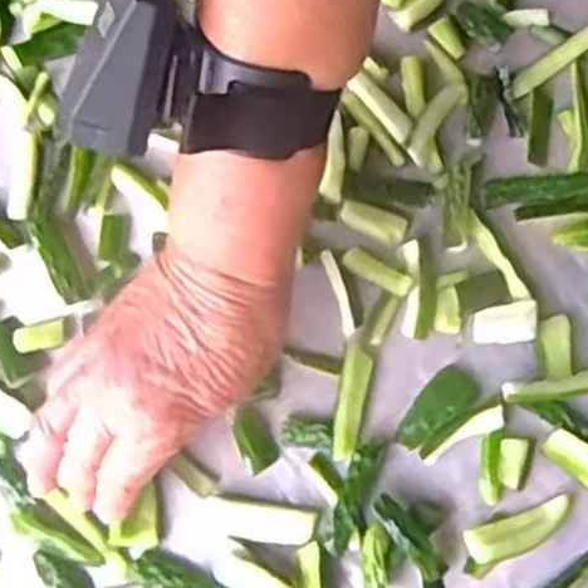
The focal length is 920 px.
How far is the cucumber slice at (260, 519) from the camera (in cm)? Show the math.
Edge pixels: (204, 509), (315, 526)
Actual span: about 5.4 cm
Span in the image = sqrt((315 - 204)^2 + (526 - 509)^2) = 112 px
Depth = focal length * actual span / span in the image = 920 * 5.4 / 112 = 44.4 cm
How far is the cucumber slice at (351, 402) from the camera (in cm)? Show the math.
Edge pixels: (363, 344), (339, 462)
Actual span: about 6.0 cm
Span in the image = sqrt((363 - 339)^2 + (462 - 344)^2) = 120 px
Depth = focal length * actual span / span in the image = 920 * 6.0 / 120 = 46.0 cm
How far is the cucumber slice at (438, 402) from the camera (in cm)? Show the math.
Edge pixels: (401, 444), (472, 375)
Actual span: about 4.9 cm
Span in the image = sqrt((472 - 401)^2 + (444 - 375)^2) = 99 px
Depth = focal length * actual span / span in the image = 920 * 4.9 / 99 = 45.5 cm
